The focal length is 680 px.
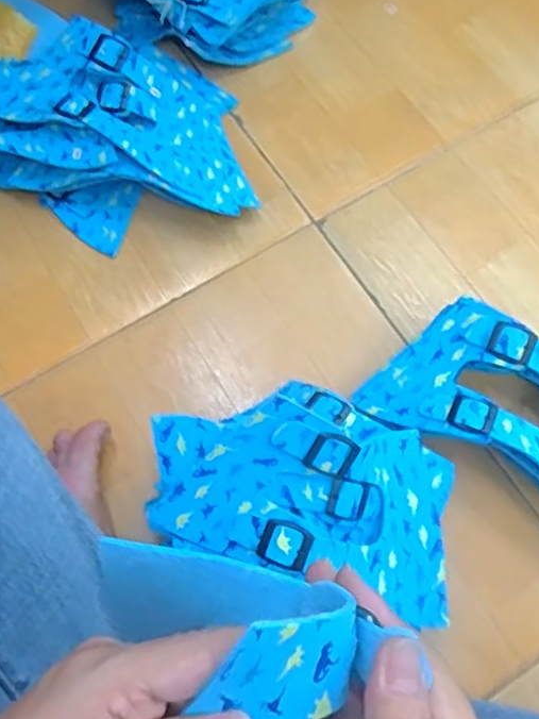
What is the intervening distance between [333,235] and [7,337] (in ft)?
1.033

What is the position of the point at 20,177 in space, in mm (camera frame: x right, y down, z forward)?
(-238, -175, 634)

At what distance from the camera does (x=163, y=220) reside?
65.0 centimetres

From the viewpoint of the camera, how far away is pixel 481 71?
72.1 centimetres

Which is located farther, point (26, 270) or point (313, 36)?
point (313, 36)

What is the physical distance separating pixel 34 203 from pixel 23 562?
1.316 feet

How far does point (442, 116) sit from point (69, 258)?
1.313ft

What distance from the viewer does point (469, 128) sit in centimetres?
69.1

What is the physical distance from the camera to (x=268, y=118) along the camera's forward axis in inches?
27.42

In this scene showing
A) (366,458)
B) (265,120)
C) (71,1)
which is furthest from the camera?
(71,1)

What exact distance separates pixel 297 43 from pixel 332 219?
9.05 inches

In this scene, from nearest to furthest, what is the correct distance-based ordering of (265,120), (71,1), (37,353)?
(37,353) → (265,120) → (71,1)

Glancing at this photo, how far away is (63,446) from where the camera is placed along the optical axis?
54.3cm

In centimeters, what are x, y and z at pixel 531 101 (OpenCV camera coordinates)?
(26.7, -26.5, 70.6)

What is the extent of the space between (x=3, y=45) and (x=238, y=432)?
504 millimetres

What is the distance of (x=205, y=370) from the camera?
1.985 ft

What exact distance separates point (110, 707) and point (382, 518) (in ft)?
0.976

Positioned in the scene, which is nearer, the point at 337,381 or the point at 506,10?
the point at 337,381

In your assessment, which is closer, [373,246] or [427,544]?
[427,544]

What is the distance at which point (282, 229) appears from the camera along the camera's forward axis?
64.5 cm

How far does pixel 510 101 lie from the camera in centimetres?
70.5

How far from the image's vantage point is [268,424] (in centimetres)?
43.9

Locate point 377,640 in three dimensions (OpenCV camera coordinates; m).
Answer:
(0.037, 0.096, 0.237)
